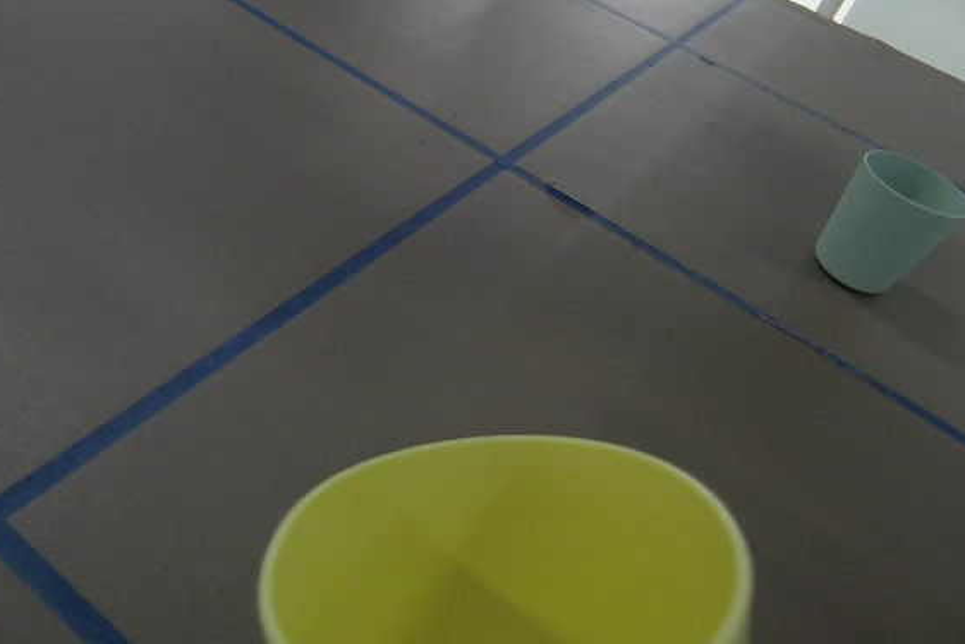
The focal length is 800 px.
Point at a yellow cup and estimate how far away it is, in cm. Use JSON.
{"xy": [502, 540], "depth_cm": 16.0}
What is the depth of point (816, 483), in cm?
41.7
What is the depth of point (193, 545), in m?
0.300
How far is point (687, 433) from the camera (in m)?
0.419
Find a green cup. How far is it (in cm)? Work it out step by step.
Location: (898, 206)
Edge pixels: (855, 289), (928, 167)
Span in the image = sqrt((928 - 855)**2 + (289 - 167)**2) = 142 px
Physical span ~ 10.2 cm
Distance from the camera = focal length * physical span / span in the image = 800 * 10.2 / 142 = 57.5 cm
